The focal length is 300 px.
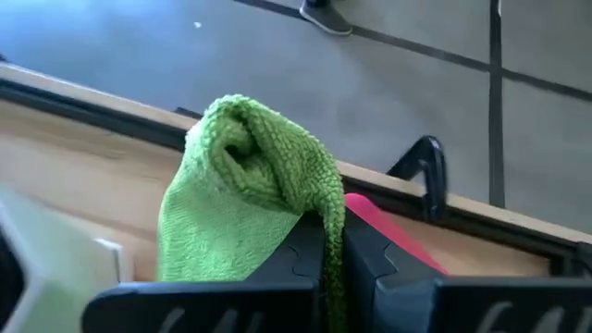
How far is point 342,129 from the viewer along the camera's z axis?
126.3cm

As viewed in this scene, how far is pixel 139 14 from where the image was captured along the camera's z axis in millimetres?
1377

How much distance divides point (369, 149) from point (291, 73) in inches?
19.27

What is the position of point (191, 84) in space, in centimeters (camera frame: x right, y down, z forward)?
(-45.0, -34.7, 125.5)

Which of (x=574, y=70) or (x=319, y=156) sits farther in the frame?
(x=574, y=70)

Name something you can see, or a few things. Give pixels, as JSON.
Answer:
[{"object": "lime green towel", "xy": [242, 200]}]

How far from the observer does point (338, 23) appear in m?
1.49

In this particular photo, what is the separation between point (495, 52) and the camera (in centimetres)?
160.4

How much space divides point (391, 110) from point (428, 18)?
0.70 meters

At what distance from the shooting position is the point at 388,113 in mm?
1335

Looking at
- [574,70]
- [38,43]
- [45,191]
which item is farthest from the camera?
[574,70]

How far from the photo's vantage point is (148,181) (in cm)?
31.0

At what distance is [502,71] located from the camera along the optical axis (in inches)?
61.16

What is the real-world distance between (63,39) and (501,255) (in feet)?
5.49

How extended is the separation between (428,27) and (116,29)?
155.2cm

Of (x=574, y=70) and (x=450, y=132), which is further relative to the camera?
(x=574, y=70)

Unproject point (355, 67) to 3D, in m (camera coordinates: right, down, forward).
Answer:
(0.268, -0.472, 1.421)

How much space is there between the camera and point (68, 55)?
4.041 feet
